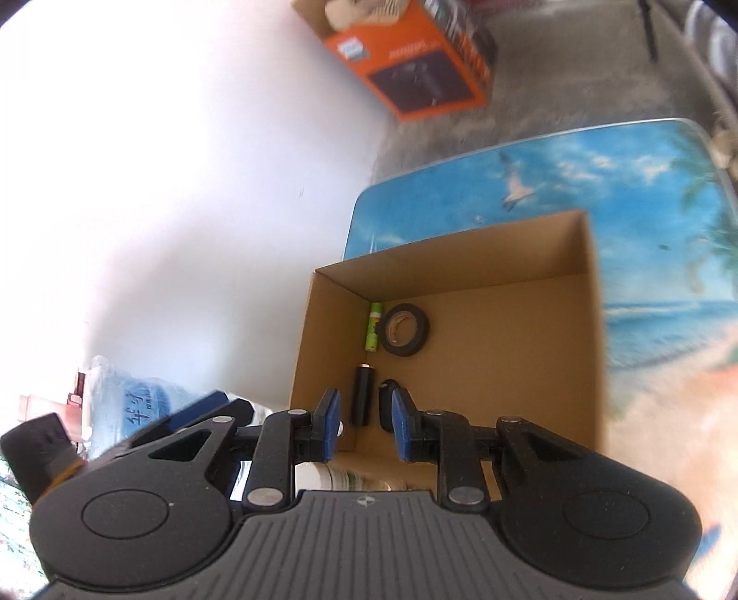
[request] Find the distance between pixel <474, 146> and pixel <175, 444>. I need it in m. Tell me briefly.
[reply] My estimate is 1.218 m.
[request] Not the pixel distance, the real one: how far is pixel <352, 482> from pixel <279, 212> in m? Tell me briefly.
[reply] It's about 0.867 m.
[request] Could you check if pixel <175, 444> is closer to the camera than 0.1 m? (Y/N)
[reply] Y.
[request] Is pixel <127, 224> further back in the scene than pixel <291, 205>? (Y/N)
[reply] N.
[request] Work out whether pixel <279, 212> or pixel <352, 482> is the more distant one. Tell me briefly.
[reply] That would be pixel <279, 212>.
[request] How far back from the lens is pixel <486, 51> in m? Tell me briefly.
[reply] Close to 1.010 m.
